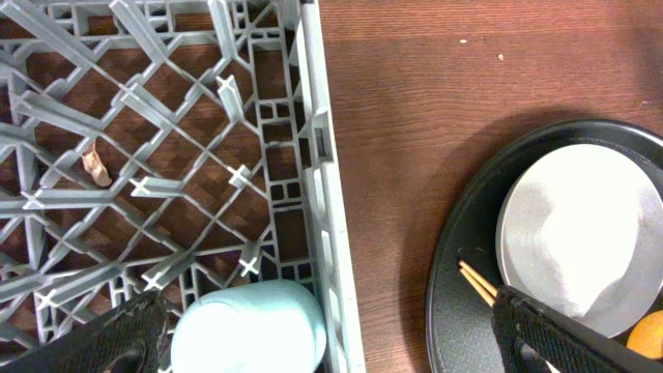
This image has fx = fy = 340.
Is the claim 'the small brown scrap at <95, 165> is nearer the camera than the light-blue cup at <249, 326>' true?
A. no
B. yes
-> A.
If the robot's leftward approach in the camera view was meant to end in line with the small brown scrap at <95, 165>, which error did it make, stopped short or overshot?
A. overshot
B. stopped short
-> B.
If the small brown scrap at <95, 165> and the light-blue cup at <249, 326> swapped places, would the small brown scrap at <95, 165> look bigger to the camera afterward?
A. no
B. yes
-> B.
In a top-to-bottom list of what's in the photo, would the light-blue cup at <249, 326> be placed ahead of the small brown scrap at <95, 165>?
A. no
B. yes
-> A.
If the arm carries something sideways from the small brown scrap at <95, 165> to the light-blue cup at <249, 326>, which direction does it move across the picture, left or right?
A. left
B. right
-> B.
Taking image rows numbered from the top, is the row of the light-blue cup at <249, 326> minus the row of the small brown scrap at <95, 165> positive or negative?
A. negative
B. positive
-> B.
